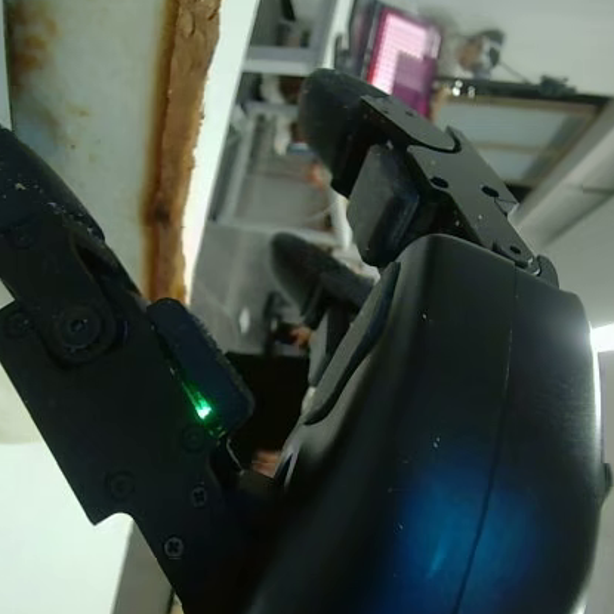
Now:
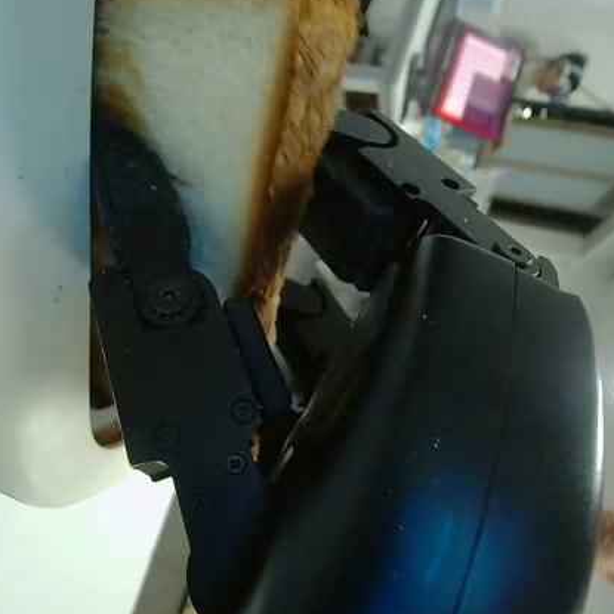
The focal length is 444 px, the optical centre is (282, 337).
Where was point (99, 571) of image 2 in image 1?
[75, 565]
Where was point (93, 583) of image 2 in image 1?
[70, 577]
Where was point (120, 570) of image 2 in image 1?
[96, 563]
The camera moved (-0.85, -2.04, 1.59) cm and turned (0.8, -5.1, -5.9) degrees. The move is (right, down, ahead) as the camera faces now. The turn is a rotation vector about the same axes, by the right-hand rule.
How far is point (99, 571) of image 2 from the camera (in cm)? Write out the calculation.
Match in image 1: (75, 565)
Lens distortion: small
With the camera's turn undone = (75, 565) rotated by (-0.8, 5.1, 5.9) degrees = (98, 544)
Disparity in y = 544 - 571 = -27 px
Pixels from centre = 544 - 337 = 207 px
Depth = (focal length * move down - pixels from centre * move ahead) / disparity = (444 * (-2.04) - 207 * 1.59) / (-27) = (-905.76 - 329.13) / (-27) = -1234.89 / (-27) = 45.7 cm
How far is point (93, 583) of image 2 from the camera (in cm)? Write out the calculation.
Match in image 1: (70, 577)
Lens distortion: small
With the camera's turn undone = (70, 577) rotated by (-0.8, 5.1, 5.9) degrees = (93, 555)
Disparity in y = 555 - 583 = -28 px
Pixels from centre = 555 - 337 = 218 px
Depth = (focal length * move down - pixels from centre * move ahead) / disparity = (444 * (-2.04) - 218 * 1.59) / (-28) = (-905.76 - 346.62) / (-28) = -1252.38 / (-28) = 44.7 cm
